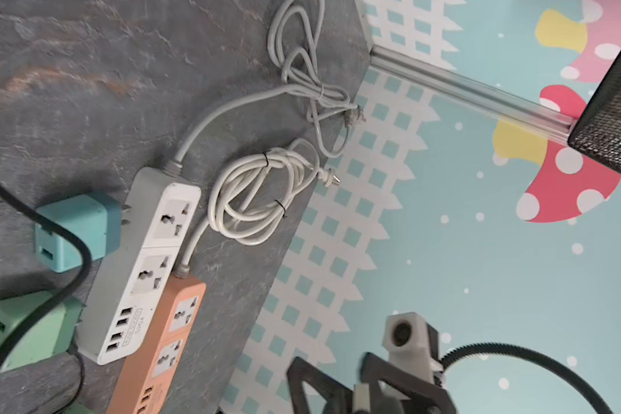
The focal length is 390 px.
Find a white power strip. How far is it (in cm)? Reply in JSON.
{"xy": [161, 202], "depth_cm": 31.7}
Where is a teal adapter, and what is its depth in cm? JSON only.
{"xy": [88, 214], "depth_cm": 26.4}
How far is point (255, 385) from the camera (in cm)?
74.6
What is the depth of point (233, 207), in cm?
47.2
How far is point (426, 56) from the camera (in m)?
0.729
